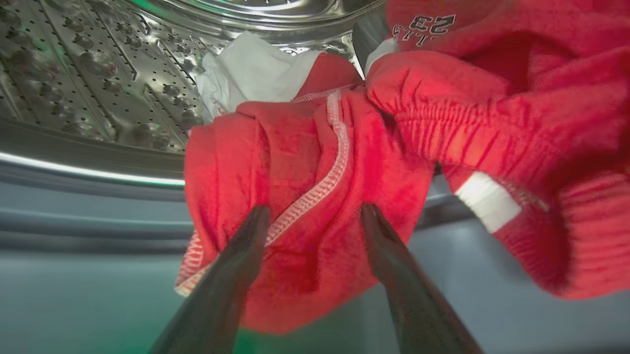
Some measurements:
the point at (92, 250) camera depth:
3.8 in.
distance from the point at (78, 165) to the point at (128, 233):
1.7 in.
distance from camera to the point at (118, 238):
4.1 in.
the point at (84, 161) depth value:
4.5 in.
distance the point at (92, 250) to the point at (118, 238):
0.4 in.
